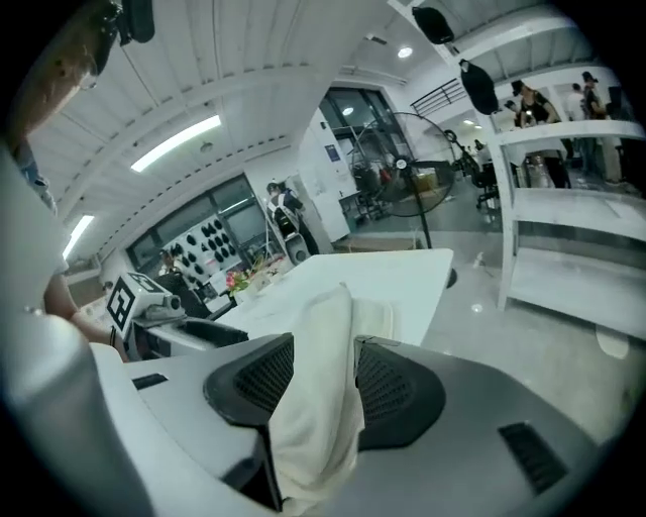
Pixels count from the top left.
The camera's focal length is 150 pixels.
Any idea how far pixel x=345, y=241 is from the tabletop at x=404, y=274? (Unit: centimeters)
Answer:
Just about 271.8 centimeters.
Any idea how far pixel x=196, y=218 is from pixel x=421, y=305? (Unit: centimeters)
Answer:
Just about 406.9 centimeters.
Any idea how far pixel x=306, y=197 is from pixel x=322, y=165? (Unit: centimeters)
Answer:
Just about 114.5 centimeters.
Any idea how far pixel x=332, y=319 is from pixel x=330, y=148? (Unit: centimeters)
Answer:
Just about 421.1 centimeters.
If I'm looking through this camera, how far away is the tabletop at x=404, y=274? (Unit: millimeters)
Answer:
Around 354 millimeters.
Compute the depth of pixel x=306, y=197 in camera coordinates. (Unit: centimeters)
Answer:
Close to 289.5 centimeters.
